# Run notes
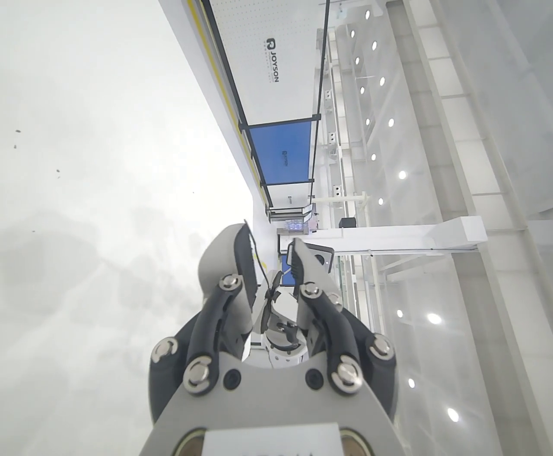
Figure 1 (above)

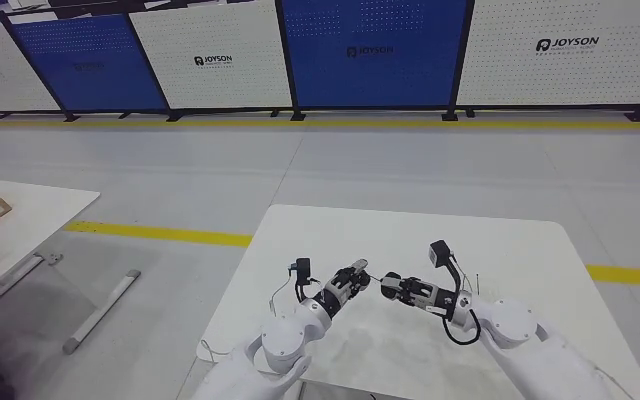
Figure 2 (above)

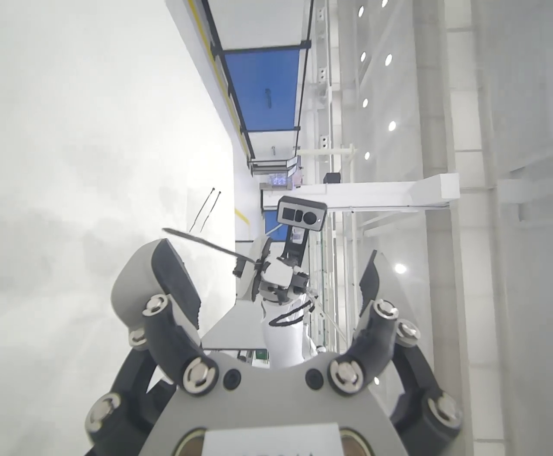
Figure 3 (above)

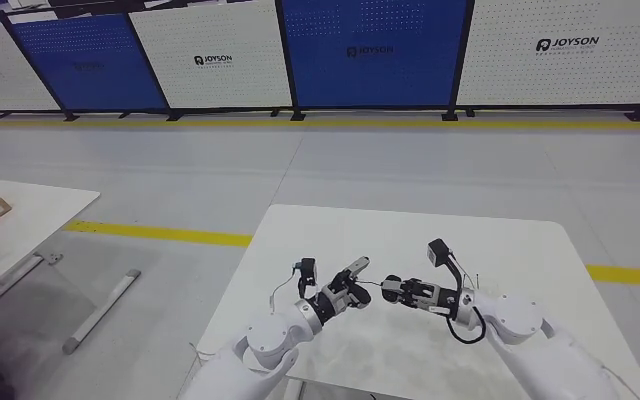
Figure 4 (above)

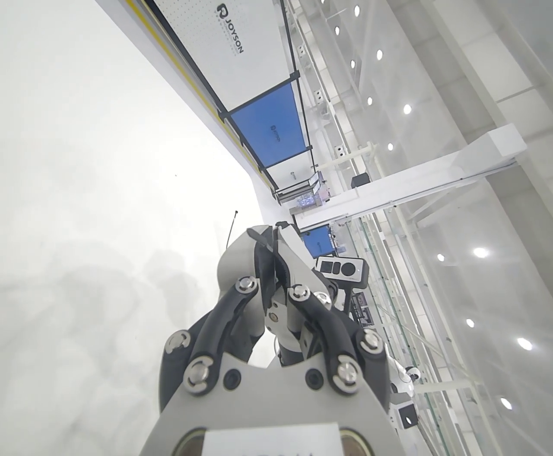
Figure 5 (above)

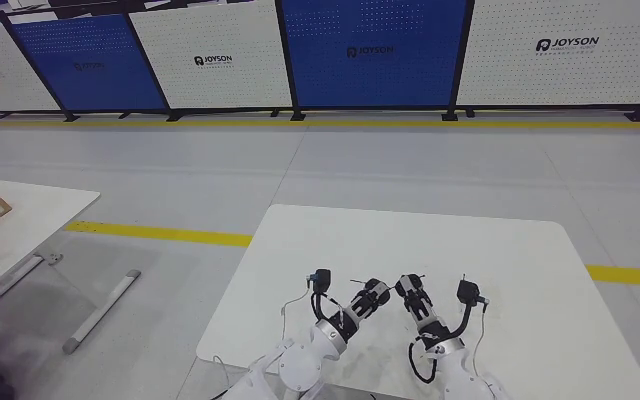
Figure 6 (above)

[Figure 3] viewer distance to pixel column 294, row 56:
194 centimetres
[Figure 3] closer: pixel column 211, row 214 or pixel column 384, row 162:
Pixel column 211, row 214
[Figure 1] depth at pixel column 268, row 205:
405 centimetres
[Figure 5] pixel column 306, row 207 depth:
468 centimetres
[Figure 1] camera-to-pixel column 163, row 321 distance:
27 centimetres
